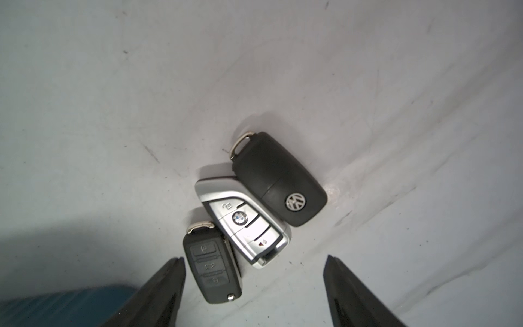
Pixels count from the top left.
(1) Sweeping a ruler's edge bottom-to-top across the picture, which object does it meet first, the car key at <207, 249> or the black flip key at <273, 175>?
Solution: the car key
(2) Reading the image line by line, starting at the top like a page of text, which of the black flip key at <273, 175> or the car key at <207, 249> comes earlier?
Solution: the black flip key
